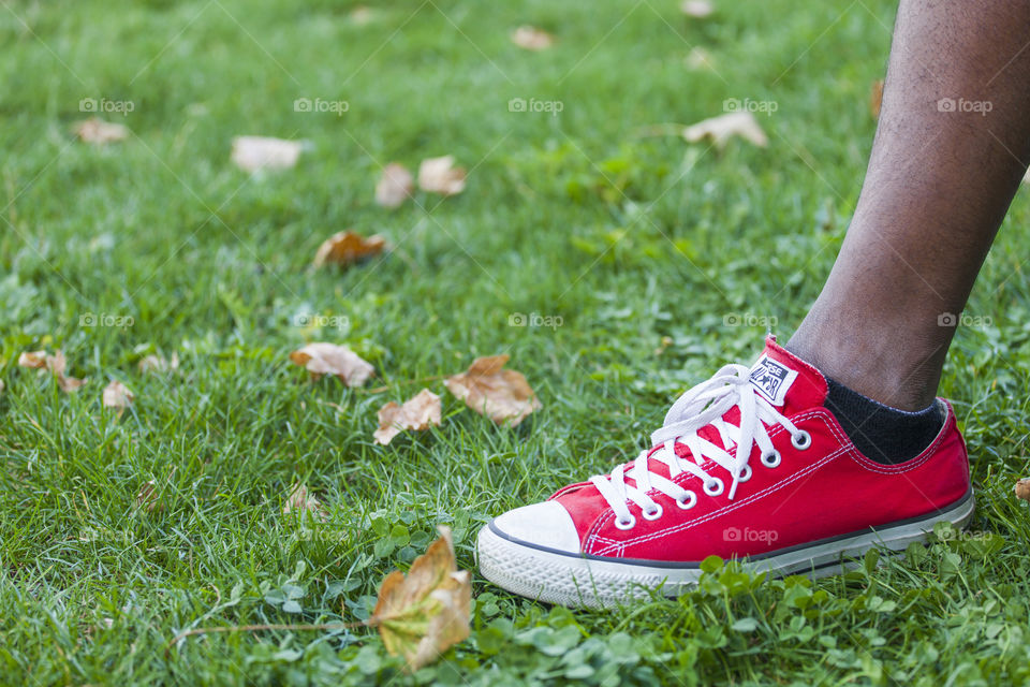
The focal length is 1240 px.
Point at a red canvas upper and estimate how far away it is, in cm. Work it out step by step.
Location: (780, 487)
Opposite edges: (577, 529), (964, 449)
Size in pixels = sqrt((964 - 577)^2 + (529 - 449)^2) = 395 px
Actual size ≈ 23.1 cm
Distance from the camera = focal length * actual size / size in pixels = 1240 * 23.1 / 395 = 72.5 cm
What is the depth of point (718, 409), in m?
0.741
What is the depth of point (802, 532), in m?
0.726
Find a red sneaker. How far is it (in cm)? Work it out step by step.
Location: (731, 496)
Opposite edges: (482, 552), (962, 444)
Size in pixels = sqrt((962 - 482)^2 + (552 - 444)^2) = 492 px
Actual size ≈ 28.9 cm
Distance from the camera = focal length * actual size / size in pixels = 1240 * 28.9 / 492 = 72.8 cm
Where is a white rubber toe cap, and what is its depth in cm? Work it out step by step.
Location: (541, 526)
Opposite edges: (495, 519), (578, 535)
Size in pixels = sqrt((578 - 495)^2 + (535 - 519)^2) = 85 px
Actual size ≈ 5.0 cm
Distance from the camera = focal length * actual size / size in pixels = 1240 * 5.0 / 85 = 72.9 cm
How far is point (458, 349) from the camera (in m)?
0.969
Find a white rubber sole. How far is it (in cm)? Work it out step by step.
Location: (674, 580)
Opposite edges: (489, 580), (970, 515)
Size in pixels = sqrt((970 - 489)^2 + (580 - 515)^2) = 485 px
Actual size ≈ 27.9 cm
Distance from the camera = focal length * actual size / size in pixels = 1240 * 27.9 / 485 = 71.3 cm
